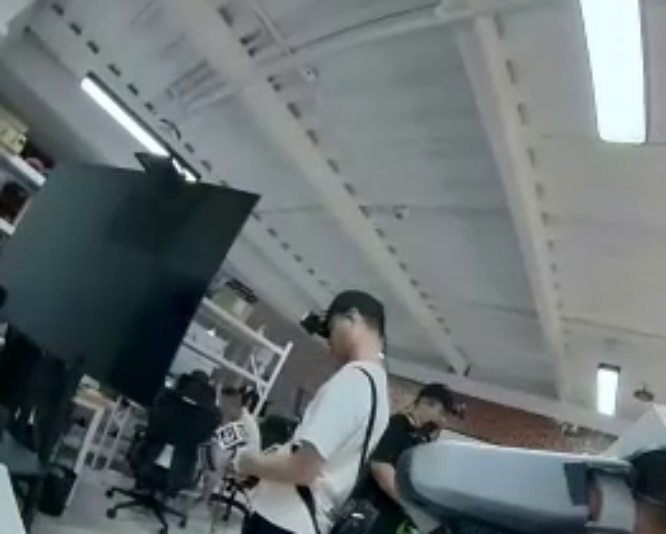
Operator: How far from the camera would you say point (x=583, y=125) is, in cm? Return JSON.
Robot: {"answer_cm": 171.3}
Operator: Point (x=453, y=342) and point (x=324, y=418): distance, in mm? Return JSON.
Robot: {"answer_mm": 4070}
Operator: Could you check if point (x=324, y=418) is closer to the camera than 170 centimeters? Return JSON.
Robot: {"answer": true}
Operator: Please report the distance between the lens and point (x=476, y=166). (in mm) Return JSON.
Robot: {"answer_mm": 2377}
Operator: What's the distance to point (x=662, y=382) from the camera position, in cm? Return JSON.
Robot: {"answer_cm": 278.0}
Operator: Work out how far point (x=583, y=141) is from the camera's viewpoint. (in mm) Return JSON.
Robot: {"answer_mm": 1773}
